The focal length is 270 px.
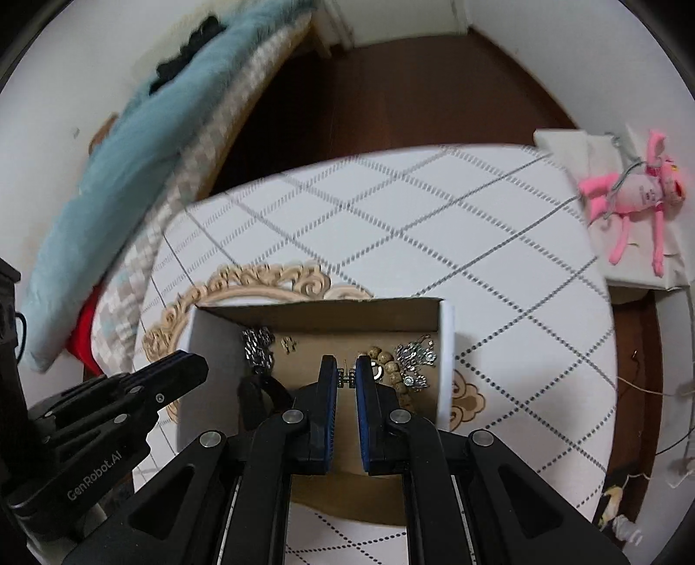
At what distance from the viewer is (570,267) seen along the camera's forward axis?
163mm

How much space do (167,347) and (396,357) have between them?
281 mm

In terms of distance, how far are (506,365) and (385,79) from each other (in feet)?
4.75

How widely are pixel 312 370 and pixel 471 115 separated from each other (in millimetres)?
1092

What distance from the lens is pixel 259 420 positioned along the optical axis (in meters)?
0.16

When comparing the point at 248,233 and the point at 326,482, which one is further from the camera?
the point at 248,233

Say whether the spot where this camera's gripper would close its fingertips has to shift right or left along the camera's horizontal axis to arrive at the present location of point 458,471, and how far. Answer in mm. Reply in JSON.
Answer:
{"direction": "right", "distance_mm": 33}

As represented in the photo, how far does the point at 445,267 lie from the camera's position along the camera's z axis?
0.663ft

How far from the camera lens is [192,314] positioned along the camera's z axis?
0.594ft

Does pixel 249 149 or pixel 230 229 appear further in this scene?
pixel 249 149

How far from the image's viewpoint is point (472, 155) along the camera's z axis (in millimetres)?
225

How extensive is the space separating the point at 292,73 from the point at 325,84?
51.2cm

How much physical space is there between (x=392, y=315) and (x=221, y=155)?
611mm

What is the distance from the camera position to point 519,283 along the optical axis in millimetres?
177

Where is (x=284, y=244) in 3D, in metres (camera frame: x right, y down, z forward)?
(-0.062, -0.052, 0.264)

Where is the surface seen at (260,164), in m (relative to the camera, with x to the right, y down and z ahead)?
(-0.379, -0.583, 1.054)

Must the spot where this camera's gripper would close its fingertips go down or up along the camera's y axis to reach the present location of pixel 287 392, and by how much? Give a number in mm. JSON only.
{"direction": "down", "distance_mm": 40}

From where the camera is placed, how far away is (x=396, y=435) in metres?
0.08

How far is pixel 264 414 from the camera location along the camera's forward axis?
0.16 metres

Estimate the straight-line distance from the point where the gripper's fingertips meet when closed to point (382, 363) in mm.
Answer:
67

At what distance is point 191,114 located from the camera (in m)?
0.41

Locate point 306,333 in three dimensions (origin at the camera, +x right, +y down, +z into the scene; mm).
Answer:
(-33, 32, 223)

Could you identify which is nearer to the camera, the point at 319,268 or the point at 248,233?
the point at 319,268

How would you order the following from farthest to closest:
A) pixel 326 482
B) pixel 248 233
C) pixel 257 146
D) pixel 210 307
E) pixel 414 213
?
pixel 257 146, pixel 248 233, pixel 414 213, pixel 210 307, pixel 326 482

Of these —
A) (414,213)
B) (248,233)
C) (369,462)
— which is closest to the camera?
(369,462)

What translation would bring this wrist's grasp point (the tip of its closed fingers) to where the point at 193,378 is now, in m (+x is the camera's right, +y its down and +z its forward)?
(-0.091, 0.013, 0.006)

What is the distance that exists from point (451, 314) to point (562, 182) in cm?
21.4
